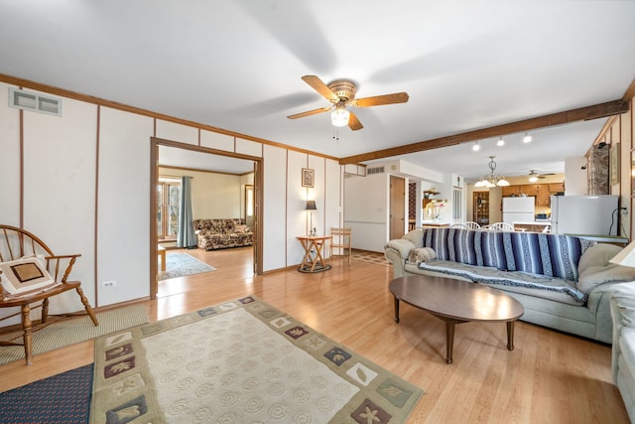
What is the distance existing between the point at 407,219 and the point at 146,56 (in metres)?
6.65

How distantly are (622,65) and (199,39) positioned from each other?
364cm

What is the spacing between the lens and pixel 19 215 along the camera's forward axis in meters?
2.39

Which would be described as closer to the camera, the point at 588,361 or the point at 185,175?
the point at 588,361

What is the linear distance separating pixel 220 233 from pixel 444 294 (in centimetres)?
682

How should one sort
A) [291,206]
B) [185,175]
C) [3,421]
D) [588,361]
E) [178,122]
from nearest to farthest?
[3,421] < [588,361] < [178,122] < [291,206] < [185,175]

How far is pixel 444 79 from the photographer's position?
91.0 inches

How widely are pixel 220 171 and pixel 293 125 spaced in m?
5.30

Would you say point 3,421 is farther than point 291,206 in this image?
No

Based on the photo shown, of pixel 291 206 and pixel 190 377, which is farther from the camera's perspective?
pixel 291 206

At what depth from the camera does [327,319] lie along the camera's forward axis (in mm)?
2639

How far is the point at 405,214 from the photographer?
690cm

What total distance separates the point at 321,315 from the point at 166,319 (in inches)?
68.9

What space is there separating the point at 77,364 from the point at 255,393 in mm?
1525

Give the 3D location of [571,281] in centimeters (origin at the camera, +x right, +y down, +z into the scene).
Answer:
(283, 77, 260)

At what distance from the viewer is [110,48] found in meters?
1.90

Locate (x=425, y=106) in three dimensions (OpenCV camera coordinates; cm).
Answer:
(134, -131, 291)

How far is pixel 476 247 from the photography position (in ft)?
11.1

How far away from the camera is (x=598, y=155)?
11.8 ft

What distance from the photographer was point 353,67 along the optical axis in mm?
2107

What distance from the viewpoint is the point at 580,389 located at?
162cm

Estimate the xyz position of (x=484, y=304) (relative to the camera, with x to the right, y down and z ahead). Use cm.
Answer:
(145, 80, 202)

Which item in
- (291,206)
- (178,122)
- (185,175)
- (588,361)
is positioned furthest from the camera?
(185,175)
